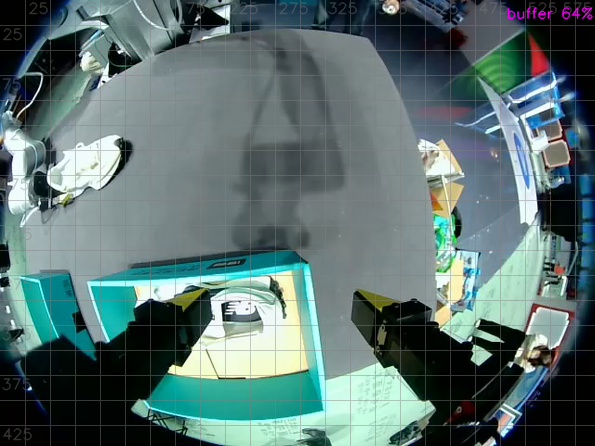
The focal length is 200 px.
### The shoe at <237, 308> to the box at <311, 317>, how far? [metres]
Looks like 0.141 metres.

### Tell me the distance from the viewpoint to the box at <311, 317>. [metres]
The depth is 0.227 metres.

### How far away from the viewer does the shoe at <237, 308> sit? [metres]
It's 0.303 metres away.

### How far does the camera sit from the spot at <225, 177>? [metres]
Looks like 0.353 metres.

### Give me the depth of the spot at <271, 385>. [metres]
It's roughly 0.312 metres from the lens.

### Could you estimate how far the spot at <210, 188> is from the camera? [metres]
0.349 metres.

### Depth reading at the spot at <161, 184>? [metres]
0.336 metres, roughly.

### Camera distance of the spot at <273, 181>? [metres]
Looks like 0.364 metres.

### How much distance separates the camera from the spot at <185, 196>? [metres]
It's 0.343 metres away.

